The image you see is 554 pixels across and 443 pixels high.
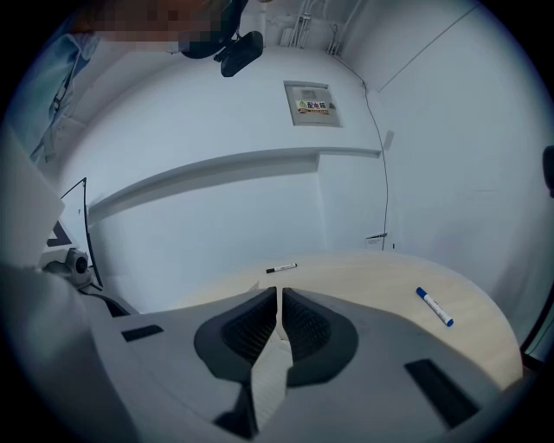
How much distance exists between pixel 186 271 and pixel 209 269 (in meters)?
0.24

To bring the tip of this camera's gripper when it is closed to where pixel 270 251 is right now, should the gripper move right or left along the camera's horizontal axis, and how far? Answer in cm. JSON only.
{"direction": "left", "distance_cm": 7.7}

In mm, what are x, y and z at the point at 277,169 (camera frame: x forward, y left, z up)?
(1090, 24, 449)

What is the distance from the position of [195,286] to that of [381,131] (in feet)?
7.92

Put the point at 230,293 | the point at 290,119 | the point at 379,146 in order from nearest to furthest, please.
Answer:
the point at 230,293 < the point at 290,119 < the point at 379,146

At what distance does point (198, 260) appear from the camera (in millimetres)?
1018

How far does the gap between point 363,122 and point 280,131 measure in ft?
3.02

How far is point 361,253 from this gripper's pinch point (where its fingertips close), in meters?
0.73

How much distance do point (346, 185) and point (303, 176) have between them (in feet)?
1.31

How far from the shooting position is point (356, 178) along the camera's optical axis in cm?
109.2

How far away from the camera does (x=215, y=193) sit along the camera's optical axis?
1.02m

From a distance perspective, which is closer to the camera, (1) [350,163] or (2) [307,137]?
(2) [307,137]

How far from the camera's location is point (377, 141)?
1.05 meters

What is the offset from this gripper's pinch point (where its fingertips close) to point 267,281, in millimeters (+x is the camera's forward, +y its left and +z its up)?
(404, 47, -197)

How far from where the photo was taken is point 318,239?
3.843ft

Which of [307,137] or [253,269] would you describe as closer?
[253,269]

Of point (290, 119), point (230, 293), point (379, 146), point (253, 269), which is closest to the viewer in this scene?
point (230, 293)

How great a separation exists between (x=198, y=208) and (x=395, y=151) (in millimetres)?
1959

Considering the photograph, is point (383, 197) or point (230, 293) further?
point (383, 197)

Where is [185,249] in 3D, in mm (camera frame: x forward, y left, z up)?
(996, 832, -253)

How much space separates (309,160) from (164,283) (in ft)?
6.00

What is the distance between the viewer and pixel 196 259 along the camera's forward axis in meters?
1.01

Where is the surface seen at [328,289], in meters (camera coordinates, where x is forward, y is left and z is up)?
(0.399, -0.162, -0.231)

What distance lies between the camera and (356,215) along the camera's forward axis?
1107 mm

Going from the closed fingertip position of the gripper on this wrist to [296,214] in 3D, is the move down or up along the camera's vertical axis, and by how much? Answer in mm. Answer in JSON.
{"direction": "up", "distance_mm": 112}

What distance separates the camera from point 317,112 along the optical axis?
1007mm

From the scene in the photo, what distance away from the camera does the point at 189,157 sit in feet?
2.73
